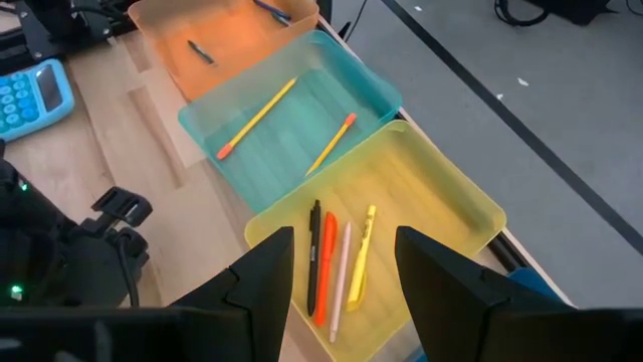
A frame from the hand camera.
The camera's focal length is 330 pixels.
Would a small move of the gripper to the camera's left take it farther from the yellow pencil located at (226, 150)?
Answer:
no
Held up as a printed transparency and seen from its reverse side, which side of the yellow pencil located at (226, 150) would the orange pencil located at (332, 221) be on, right or left?
Answer:
left
